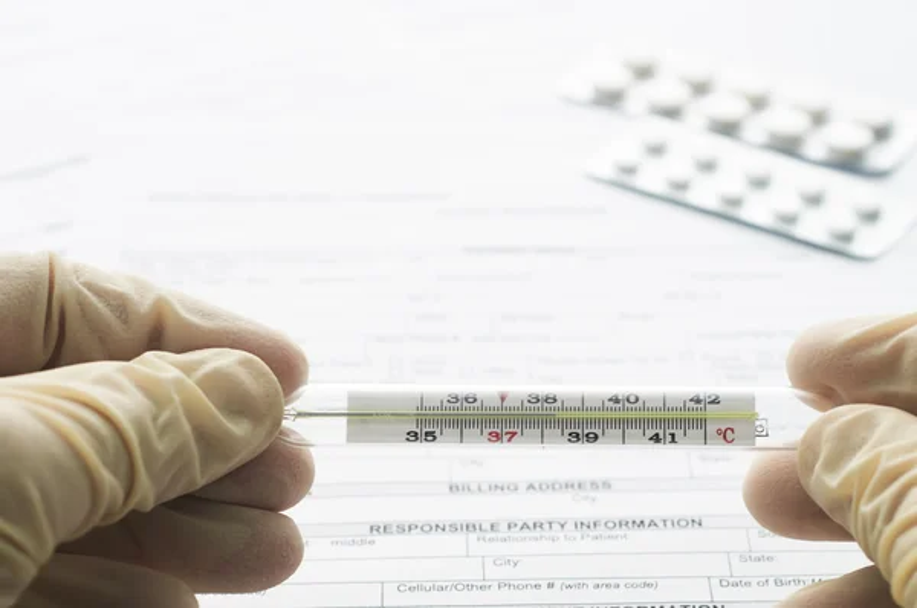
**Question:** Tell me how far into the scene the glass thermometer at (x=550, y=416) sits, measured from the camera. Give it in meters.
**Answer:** About 0.279 meters.

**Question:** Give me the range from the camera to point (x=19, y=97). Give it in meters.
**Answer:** Somewhere near 0.384 meters.

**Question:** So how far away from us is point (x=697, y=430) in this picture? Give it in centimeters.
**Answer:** 27.8 centimeters, roughly.

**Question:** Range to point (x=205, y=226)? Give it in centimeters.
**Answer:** 34.8 centimeters or so.

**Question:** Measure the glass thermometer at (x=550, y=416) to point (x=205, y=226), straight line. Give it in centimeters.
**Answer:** roughly 10.3 centimeters

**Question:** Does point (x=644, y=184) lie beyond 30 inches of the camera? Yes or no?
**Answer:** No

